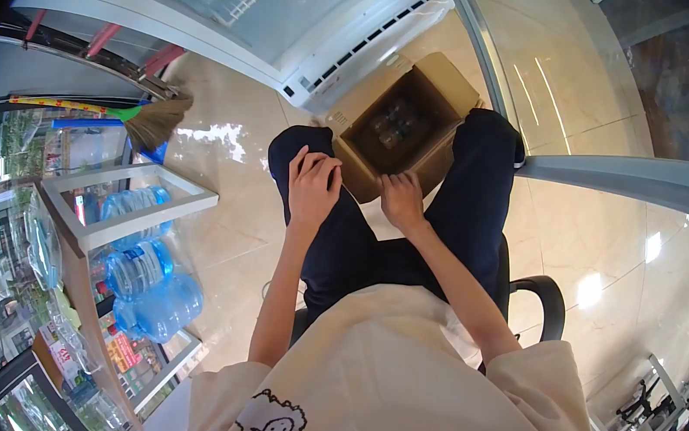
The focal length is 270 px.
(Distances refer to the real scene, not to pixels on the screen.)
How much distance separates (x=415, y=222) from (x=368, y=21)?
20.14 inches

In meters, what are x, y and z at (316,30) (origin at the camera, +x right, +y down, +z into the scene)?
(-0.073, -0.466, 0.549)

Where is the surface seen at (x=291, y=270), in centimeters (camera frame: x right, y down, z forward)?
(-8.9, 9.2, 43.6)

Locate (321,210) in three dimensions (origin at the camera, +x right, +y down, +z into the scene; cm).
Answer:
(-3.9, -0.9, 45.7)

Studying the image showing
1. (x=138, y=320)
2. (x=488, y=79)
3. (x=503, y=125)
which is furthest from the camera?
(x=138, y=320)

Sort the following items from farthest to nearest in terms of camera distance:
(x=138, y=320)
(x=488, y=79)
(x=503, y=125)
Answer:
(x=138, y=320) > (x=488, y=79) > (x=503, y=125)

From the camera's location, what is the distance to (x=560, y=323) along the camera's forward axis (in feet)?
1.181

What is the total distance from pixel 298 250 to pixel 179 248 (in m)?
1.090

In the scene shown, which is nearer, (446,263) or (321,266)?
(446,263)

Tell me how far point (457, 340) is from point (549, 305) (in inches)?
8.19

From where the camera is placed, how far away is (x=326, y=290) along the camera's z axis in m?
0.515

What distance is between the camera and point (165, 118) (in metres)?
1.013

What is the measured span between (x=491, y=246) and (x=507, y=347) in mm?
200

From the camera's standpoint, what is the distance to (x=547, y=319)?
14.87 inches

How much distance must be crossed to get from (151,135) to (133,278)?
70.0 cm

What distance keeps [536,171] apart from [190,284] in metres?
1.454

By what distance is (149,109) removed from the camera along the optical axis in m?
0.926

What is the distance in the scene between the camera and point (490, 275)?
0.450 metres

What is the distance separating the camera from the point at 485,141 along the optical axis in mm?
398

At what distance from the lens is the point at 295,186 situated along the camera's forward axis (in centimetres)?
45.6

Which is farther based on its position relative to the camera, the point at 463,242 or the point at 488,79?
the point at 488,79

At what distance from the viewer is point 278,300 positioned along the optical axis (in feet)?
1.349

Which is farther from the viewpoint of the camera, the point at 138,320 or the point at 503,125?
the point at 138,320
